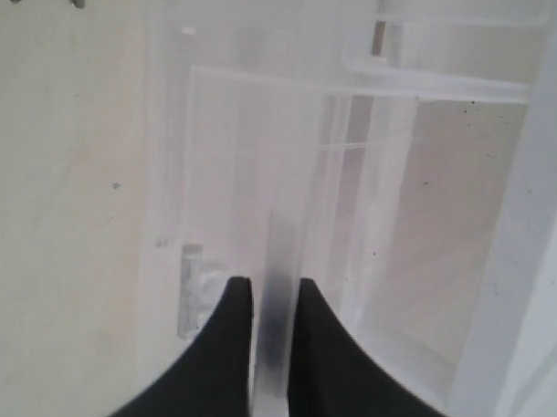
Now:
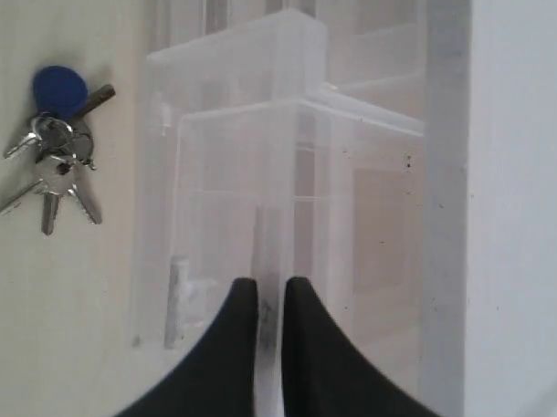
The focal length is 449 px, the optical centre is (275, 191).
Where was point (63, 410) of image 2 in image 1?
[13, 218]
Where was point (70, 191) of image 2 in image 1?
out of view
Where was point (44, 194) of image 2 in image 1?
out of view
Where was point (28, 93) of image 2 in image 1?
out of view
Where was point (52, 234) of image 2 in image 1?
[16, 3]
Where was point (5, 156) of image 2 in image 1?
out of view
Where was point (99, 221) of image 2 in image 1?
[78, 5]
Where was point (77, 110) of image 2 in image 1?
out of view
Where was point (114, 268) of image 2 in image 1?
[91, 71]
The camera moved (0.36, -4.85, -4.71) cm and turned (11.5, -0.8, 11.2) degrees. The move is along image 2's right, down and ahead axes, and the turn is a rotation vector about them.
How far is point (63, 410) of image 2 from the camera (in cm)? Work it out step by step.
Match in image 1: (13, 218)
Lens distortion: small
With the camera's turn undone = (13, 218) rotated by (-11.5, 0.8, -11.2) degrees = (29, 362)
Parallax in y = 362 − 410 = -48 px
Pixels from centre = 362 − 191 = 171 px
Depth = (focal length × move down − pixels from centre × move ahead) ÷ parallax = (449 × (-4.85) − 171 × (-4.71)) ÷ (-48) = (-2177.65 − (-805.41)) ÷ (-48) = -1372.24 ÷ (-48) = 28.6 cm
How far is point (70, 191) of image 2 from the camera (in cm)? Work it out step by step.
Match in image 1: out of view, so can't triangulate
Depth ≈ 29.4 cm
